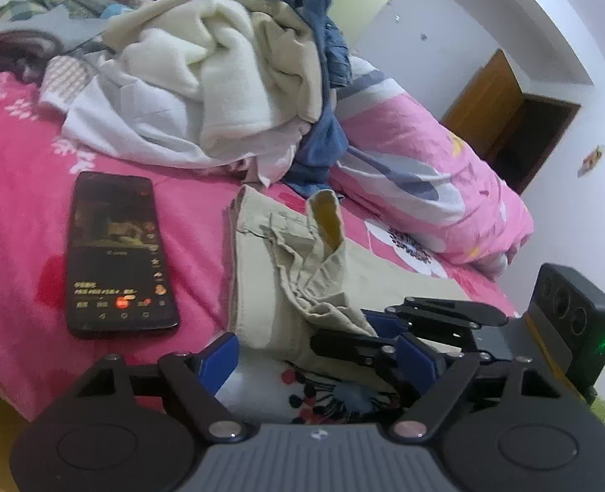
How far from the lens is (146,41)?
0.29m

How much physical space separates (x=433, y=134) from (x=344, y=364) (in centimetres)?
63.4

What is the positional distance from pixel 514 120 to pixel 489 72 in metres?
0.64

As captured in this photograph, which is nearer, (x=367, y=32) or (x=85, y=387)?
(x=85, y=387)

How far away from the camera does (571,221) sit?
1518mm

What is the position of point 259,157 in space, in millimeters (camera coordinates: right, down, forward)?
(-61, -124, 428)

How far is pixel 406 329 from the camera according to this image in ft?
0.66

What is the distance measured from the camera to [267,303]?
0.712 ft

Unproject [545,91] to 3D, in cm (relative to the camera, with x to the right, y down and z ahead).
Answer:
(232.5, -156.1, 209.9)

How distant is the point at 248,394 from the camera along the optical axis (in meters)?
0.19

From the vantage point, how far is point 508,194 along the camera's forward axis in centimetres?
100.6

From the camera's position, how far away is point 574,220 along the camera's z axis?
1.50 metres

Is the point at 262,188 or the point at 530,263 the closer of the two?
the point at 262,188

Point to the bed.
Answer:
(17, 229)

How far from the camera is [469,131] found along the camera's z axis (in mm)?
2424

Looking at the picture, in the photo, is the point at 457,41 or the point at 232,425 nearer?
the point at 232,425

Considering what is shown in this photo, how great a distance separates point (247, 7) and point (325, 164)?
319 mm

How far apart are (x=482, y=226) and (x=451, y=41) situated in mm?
2469
